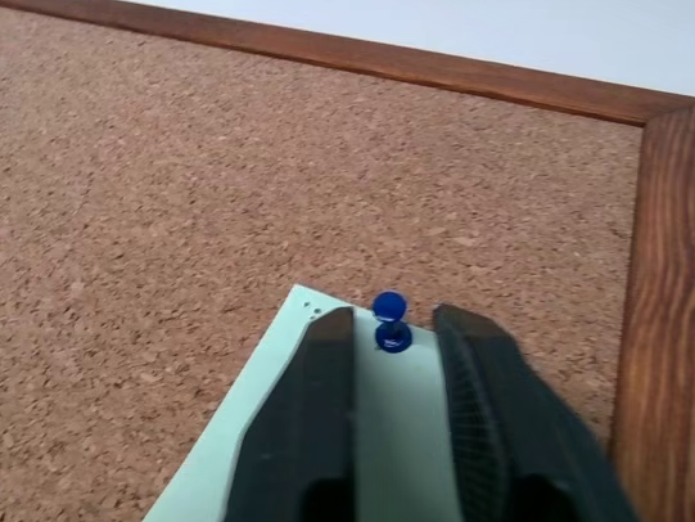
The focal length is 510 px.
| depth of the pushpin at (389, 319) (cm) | 9.7 |
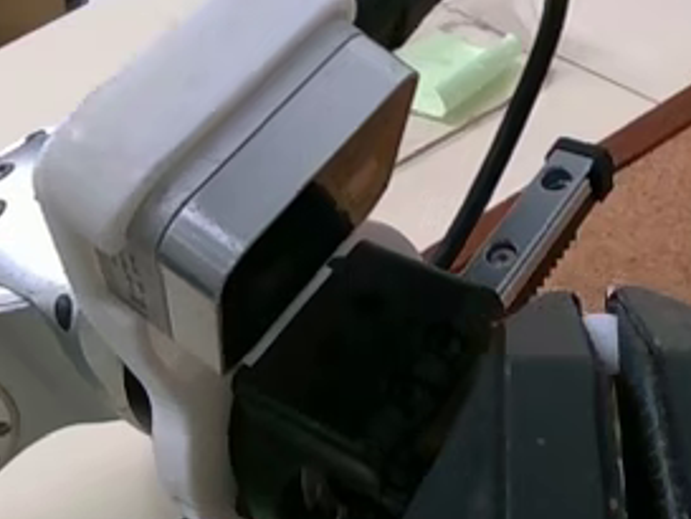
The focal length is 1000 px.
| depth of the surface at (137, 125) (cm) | 11.7 |
